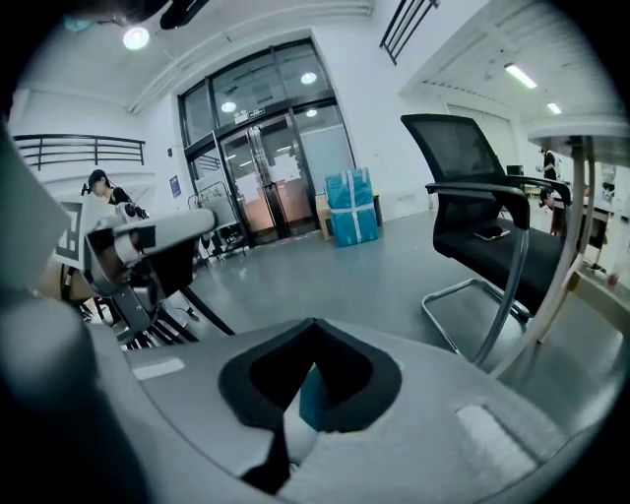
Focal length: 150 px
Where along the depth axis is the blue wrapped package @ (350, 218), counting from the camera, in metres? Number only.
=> 1.702
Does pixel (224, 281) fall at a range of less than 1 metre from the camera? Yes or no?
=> No
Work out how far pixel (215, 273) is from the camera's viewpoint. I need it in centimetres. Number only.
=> 226.6
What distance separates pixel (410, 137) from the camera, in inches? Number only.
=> 80.4
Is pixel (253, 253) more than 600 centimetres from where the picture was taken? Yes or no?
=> No
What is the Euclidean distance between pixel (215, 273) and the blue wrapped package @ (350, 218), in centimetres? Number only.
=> 233.7
